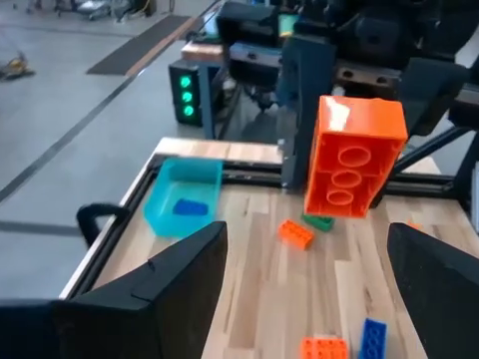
If you convert top-origin pixel y to y-up coordinates using y' = height - y, which has the smaller y', the blue brick at x=374, y=332 or the red-orange block at x=360, y=136?
the blue brick
Suppose the image is cut in two down the middle and only the left piece is saved. Is the blue brick at x=374, y=332 in the saved piece?
no
For someone facing the lens head-on, which arm, right or left, could reach the red-orange block at x=360, y=136 without crossing their body?
left
Of the statements the red-orange block at x=360, y=136 is nearer or the blue brick at x=374, y=332 is nearer, regarding closeness to the lens, which one is an error?
the blue brick is nearer
